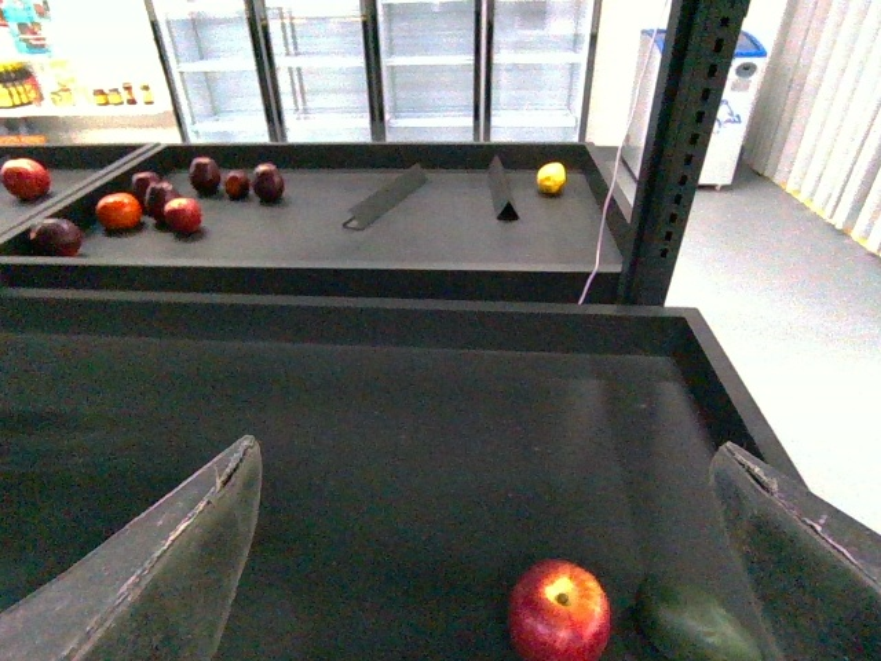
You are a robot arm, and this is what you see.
Q: Depth estimate for the apple at column 558, row 605, please.
A: 427 mm
Q: What's the lateral misalignment of the apple at column 558, row 605 relative to the jaws?
A: 83 mm right
Q: Quick one: in the hand's frame, is the apple at column 558, row 605 up or down from the tool line, and how far?
A: 326 mm down
